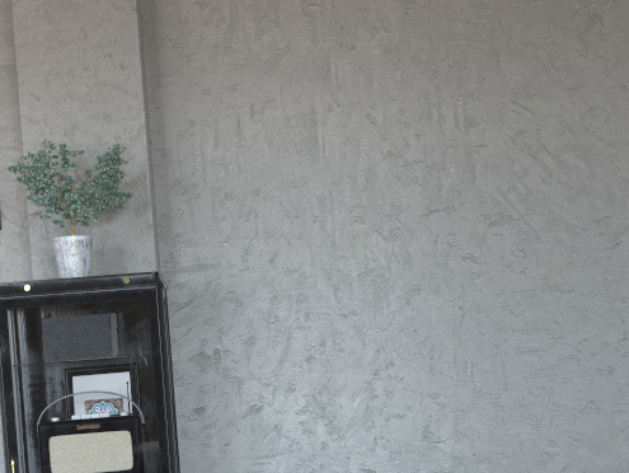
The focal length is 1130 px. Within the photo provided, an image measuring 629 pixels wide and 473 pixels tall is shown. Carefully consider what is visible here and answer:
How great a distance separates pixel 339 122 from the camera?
450cm

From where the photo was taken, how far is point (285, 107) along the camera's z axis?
449 cm

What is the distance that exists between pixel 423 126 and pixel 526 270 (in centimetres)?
70

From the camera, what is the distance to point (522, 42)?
4582mm

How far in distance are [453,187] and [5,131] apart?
1.77 m

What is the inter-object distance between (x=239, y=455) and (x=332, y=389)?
45cm

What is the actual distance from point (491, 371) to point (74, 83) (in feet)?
6.44

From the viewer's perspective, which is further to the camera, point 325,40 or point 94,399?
point 325,40

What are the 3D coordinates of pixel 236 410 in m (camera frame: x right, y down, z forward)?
(-0.31, 0.68, 4.39)

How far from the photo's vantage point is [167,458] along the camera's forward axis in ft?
12.3

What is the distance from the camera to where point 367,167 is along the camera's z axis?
4.49 meters

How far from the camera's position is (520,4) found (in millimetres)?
4592

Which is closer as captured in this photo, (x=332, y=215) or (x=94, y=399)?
(x=94, y=399)

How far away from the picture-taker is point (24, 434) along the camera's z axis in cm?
371

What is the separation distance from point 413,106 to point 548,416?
1.35 metres

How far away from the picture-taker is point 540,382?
4495 millimetres

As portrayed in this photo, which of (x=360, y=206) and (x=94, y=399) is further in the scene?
(x=360, y=206)

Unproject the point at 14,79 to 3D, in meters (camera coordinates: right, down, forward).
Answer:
(-1.17, -0.61, 4.41)

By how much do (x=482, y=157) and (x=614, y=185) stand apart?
545 mm

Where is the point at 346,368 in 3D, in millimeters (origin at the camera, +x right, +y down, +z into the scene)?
(125, 520, 4433)

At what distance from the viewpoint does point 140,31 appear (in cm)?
435
